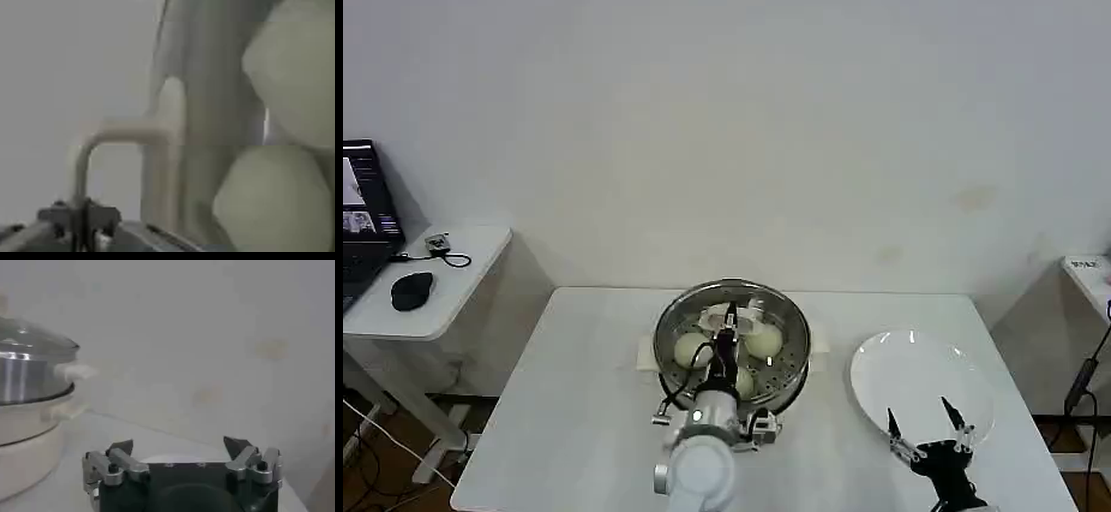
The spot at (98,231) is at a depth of 18.6cm.
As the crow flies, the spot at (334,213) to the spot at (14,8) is 36.7cm.
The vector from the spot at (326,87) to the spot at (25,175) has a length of 37.3cm.
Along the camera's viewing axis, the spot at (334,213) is 28.4cm out.
